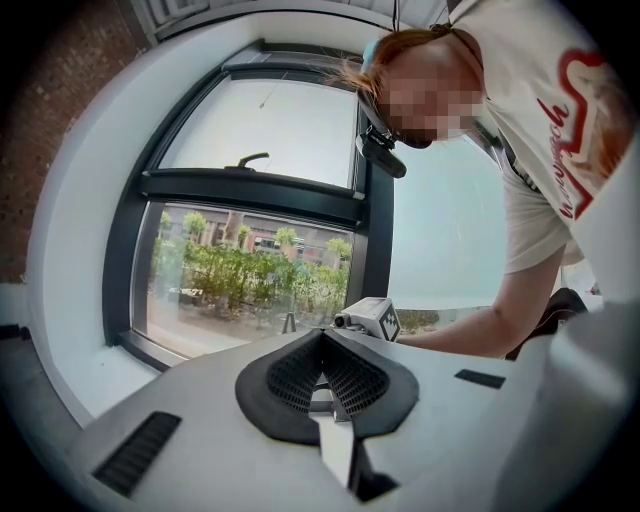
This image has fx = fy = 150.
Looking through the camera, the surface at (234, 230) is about 0.461m away.
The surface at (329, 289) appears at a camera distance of 0.482m.
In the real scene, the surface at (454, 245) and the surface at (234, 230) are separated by 0.921m, point to point.
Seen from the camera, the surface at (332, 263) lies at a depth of 0.492m.
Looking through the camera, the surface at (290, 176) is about 0.431m away.
